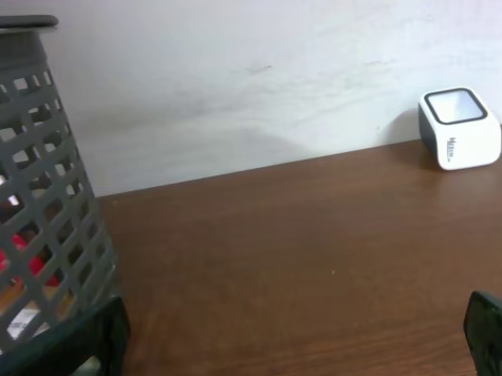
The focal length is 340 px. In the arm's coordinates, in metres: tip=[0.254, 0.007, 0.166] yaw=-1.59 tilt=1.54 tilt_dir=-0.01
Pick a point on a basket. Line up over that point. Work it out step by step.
Basket: at (34, 158)
Going straight down, the gripper lands: below the image
Error right in the image: about -0.207 m
Error up in the image: about 0.174 m
Image right, in the arm's axes = (cos(yaw), sin(yaw)) = (cos(-1.59), sin(-1.59)) = (-0.019, -1.000)
Image up, in the arm's axes = (-sin(yaw), cos(yaw)) = (1.000, -0.019)
Move = error right * image right + error up * image up = -0.207 * (-0.019, -1.000) + 0.174 * (1.000, -0.019) = (0.178, 0.204) m
Target = tip + move = (0.254, 0.007) + (0.178, 0.204) = (0.432, 0.211) m
Length of the move = sqrt(0.178^2 + 0.204^2) = 0.271 m
Lined up before moving (within 0.02 m)? 0.271 >= 0.02, so no
